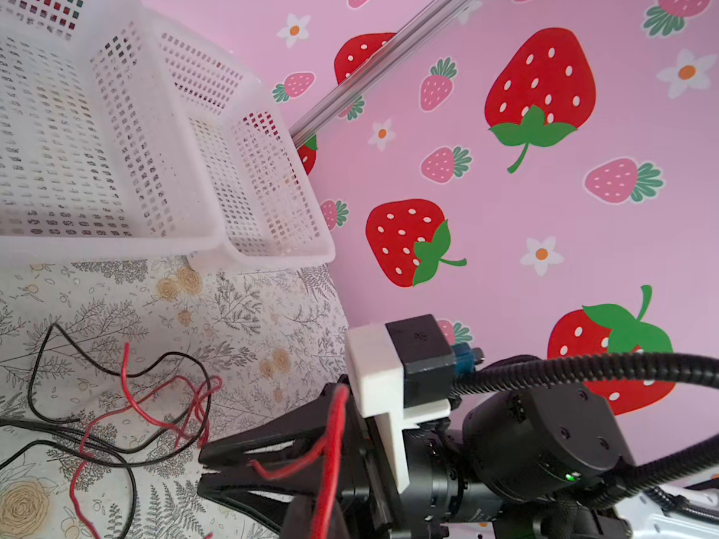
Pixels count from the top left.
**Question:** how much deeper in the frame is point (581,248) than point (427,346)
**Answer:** roughly 520 millimeters

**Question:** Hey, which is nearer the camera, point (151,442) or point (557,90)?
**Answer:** point (151,442)

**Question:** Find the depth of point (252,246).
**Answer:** roughly 642 millimeters

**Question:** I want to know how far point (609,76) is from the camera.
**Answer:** roughly 695 millimeters

